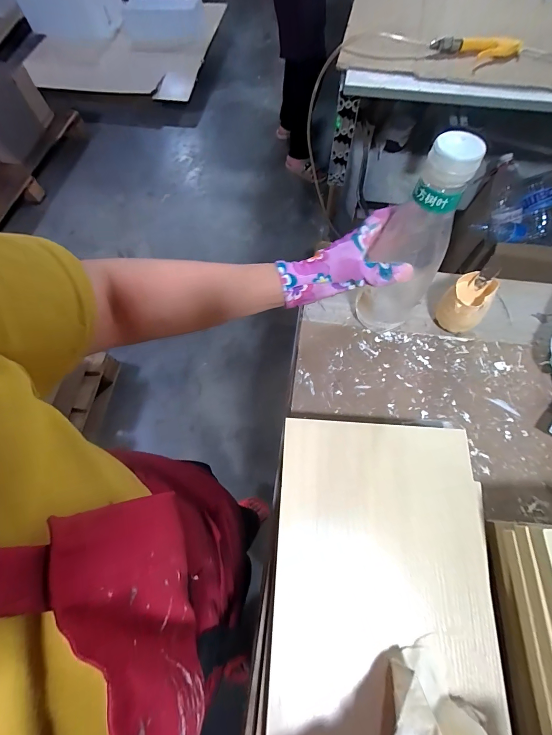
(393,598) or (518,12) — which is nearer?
(393,598)

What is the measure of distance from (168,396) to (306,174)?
1524mm

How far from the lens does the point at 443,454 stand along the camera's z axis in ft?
1.124

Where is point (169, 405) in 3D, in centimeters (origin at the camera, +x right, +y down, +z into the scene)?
(-46.8, 16.5, 140.7)

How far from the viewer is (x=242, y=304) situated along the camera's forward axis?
353mm

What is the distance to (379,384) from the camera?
42.3 cm

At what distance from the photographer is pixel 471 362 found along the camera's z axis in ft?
1.421

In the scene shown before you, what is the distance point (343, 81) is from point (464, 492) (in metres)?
0.914

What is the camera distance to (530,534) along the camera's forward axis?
27.3 cm

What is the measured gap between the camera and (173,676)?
0.529 ft

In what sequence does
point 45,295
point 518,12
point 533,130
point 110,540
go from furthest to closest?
point 533,130 → point 518,12 → point 45,295 → point 110,540

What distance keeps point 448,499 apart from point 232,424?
1060 mm

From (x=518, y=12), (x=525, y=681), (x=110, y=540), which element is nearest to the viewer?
(x=110, y=540)

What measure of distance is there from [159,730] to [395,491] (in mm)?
266

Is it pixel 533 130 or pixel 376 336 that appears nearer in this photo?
pixel 376 336

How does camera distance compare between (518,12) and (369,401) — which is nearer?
(369,401)

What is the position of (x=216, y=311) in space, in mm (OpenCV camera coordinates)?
(-64, -60, 343)

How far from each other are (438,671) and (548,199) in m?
1.352

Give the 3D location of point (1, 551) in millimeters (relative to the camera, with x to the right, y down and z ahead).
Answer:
(-109, 73, 127)

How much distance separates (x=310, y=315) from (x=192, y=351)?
1108 millimetres

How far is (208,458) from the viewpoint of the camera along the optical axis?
50.60 inches

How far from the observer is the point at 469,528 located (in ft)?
1.058

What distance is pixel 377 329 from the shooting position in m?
0.441
